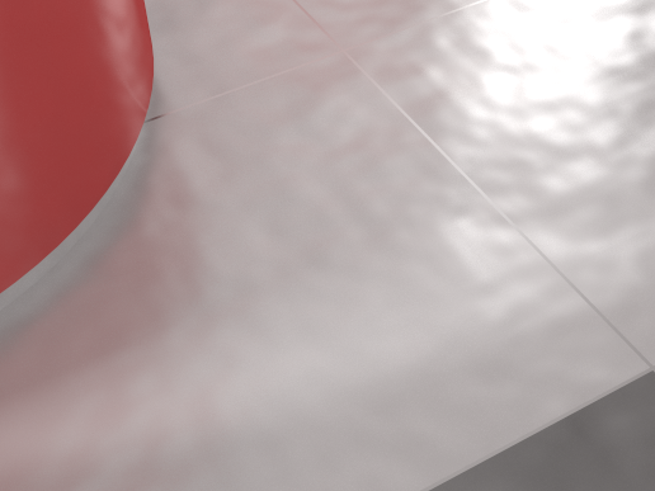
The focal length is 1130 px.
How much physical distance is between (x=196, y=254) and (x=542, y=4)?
155 centimetres

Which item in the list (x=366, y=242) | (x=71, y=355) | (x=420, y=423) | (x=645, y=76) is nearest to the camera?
(x=420, y=423)

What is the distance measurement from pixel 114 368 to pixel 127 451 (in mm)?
248

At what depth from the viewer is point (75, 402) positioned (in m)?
2.68

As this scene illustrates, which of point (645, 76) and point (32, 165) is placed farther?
point (645, 76)

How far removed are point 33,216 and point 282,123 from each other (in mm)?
874

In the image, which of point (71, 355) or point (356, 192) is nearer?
point (71, 355)

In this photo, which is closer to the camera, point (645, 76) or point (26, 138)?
point (26, 138)

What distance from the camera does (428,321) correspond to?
2818 mm

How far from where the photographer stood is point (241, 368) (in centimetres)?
273

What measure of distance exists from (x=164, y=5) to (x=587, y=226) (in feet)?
5.39

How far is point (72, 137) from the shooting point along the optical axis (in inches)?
111

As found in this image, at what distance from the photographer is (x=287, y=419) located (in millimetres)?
2623

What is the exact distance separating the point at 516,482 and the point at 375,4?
1.89 meters

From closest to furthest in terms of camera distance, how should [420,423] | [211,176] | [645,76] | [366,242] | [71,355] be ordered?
[420,423] < [71,355] < [366,242] < [211,176] < [645,76]

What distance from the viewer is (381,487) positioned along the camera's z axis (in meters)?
2.48

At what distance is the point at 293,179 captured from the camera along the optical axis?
3.20 m

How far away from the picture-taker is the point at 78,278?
2.96 m

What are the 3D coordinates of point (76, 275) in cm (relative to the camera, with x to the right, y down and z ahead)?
(-65, 8, 297)

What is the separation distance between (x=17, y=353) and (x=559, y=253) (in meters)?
1.41

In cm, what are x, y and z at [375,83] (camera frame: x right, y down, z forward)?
(15, -50, 350)

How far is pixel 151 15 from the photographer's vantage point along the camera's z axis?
3777 mm

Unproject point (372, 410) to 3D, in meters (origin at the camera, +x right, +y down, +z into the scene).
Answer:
(0.11, 0.39, 2.63)
